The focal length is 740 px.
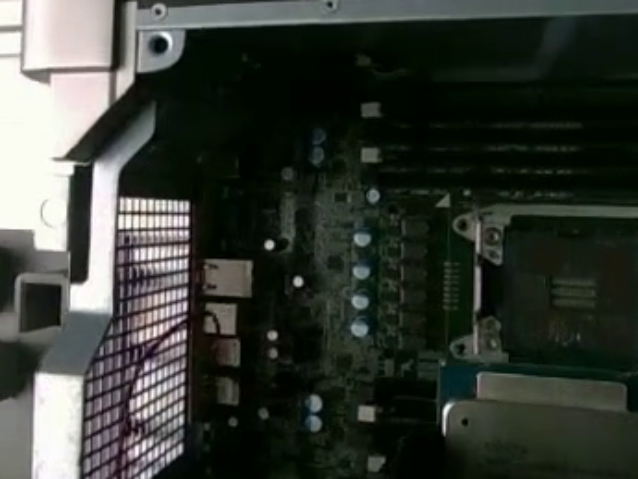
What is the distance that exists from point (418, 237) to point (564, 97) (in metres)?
0.09

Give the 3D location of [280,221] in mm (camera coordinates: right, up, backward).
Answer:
(-19, 9, -347)

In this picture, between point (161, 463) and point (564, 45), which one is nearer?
point (564, 45)

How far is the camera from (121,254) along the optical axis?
229mm

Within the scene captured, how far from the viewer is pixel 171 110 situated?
0.23 m

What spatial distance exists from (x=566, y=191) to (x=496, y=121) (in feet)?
0.14

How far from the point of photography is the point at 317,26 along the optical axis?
0.640ft

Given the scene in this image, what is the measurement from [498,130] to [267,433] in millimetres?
176

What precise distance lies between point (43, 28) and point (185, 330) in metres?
0.14

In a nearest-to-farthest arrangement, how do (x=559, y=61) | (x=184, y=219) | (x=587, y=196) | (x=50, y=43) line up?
1. (x=50, y=43)
2. (x=559, y=61)
3. (x=184, y=219)
4. (x=587, y=196)

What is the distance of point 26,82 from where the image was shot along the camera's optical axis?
15.58 inches

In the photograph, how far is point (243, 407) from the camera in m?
0.35

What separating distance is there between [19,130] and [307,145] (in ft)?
0.56

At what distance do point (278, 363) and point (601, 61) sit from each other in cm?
19.2

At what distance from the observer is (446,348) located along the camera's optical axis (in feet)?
1.10

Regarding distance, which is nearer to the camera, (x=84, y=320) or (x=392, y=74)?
(x=84, y=320)

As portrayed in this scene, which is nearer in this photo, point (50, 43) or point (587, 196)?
point (50, 43)

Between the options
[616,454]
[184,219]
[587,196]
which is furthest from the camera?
[587,196]

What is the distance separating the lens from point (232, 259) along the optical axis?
1.066 feet

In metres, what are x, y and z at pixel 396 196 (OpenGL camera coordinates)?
(0.035, 0.020, -0.335)

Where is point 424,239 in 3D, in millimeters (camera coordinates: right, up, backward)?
(47, 0, -334)

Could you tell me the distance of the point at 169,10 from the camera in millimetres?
201

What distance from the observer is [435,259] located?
1.094ft
